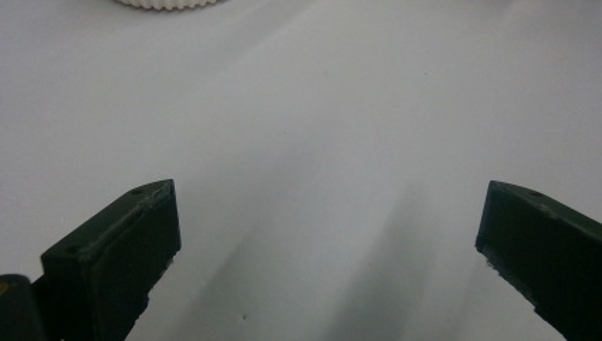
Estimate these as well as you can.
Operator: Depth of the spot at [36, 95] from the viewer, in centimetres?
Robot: 15.8 cm
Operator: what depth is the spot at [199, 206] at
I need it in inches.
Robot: 5.2 in
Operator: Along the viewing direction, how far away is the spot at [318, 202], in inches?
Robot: 5.4 in
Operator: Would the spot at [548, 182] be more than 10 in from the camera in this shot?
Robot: no
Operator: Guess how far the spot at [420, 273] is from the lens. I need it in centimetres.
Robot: 12.4 cm
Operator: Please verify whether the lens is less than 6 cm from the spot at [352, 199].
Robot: no
